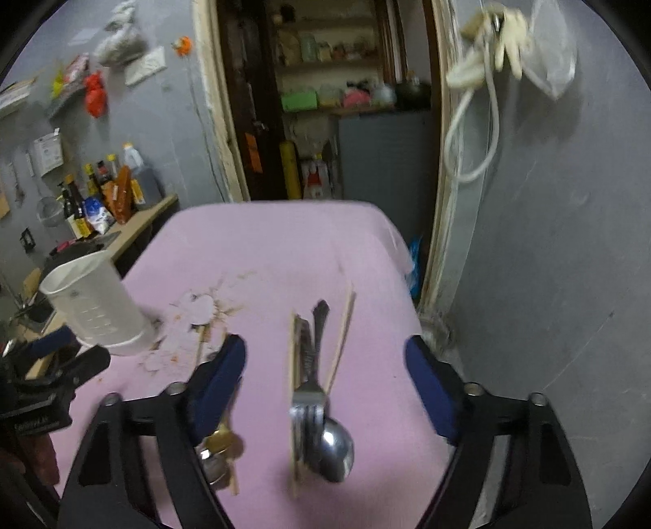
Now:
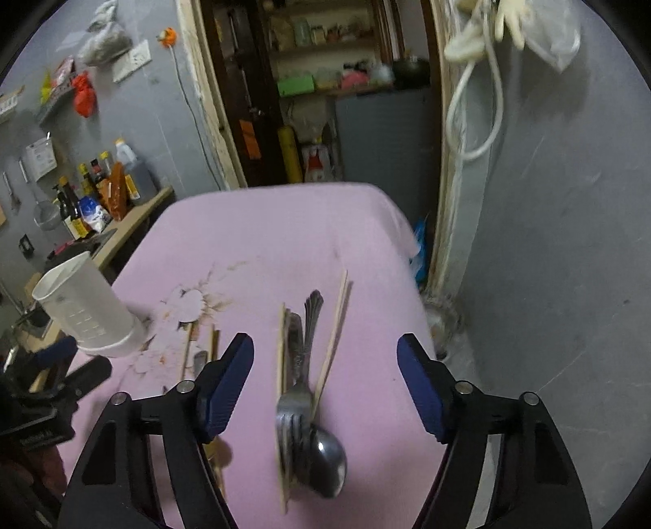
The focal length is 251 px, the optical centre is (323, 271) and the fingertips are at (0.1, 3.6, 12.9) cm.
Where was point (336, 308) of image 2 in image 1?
[343, 316]
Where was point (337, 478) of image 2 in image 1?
[345, 465]
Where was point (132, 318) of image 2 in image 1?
[143, 318]
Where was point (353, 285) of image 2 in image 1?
[356, 296]
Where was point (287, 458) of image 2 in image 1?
[299, 447]
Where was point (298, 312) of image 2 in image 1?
[307, 319]
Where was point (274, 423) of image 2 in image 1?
[288, 415]
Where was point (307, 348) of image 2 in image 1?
[316, 350]
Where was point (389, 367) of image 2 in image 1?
[392, 371]
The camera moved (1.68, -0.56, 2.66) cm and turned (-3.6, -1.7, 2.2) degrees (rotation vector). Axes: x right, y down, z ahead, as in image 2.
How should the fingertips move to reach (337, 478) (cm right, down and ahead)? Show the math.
In image 1: (345, 465)
Lens distortion: too large to triangulate
Depth by eye: about 12.2 cm
Right of the camera: about 0.9 cm
Down from the camera: about 13.5 cm
From the fingertips = (right, down, depth) - fingertips = (0.9, 13.5, 12.2) - (0.1, 3.6, 12.9) = (0.8, 9.9, -0.7) cm
Would the fingertips close on that exact spot? no
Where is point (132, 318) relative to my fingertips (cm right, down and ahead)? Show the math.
In image 1: (143, 318)
Lens distortion: too large to triangulate
Depth by eye: about 24.4 cm
Right of the camera: about -24.0 cm
Down from the camera: about 5.9 cm
From the fingertips = (right, down, depth) - fingertips = (-24.0, 5.9, 24.4) - (0.1, 3.6, 12.9) = (-24.1, 2.3, 11.5) cm
Would the fingertips close on that exact spot? no
